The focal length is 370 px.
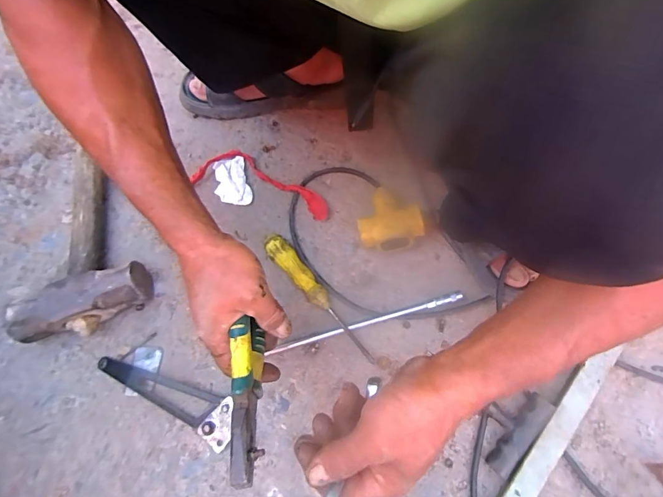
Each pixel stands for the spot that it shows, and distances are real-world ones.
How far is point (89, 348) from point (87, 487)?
0.147 meters

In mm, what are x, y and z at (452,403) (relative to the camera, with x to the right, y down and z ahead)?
(87, 109, 269)

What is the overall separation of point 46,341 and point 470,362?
49.9cm

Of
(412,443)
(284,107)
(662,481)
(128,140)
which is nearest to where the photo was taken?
(412,443)

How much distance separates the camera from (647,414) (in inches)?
16.83

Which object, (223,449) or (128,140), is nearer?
(128,140)

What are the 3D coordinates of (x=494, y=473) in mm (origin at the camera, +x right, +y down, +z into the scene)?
(182, 247, 420)

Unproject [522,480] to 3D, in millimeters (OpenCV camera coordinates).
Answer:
(200, 240, 393)

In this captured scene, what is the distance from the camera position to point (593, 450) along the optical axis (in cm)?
42.1

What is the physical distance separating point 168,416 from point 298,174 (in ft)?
1.133

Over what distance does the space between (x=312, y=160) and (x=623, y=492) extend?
0.554 meters

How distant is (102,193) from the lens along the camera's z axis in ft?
1.755

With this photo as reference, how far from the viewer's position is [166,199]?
323 millimetres

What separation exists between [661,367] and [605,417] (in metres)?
0.099

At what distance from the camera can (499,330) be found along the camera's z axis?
11.45 inches

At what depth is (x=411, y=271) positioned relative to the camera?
50.4cm

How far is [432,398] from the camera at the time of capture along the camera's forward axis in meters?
0.268

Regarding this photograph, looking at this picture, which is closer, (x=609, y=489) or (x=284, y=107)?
(x=609, y=489)

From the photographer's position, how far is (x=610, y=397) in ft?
1.432

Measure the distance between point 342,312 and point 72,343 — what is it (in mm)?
335

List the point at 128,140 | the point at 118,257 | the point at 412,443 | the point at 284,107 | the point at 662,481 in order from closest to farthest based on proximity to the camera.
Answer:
the point at 412,443 → the point at 128,140 → the point at 662,481 → the point at 118,257 → the point at 284,107

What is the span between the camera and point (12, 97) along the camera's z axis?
2.123ft

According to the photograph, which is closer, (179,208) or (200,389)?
(179,208)
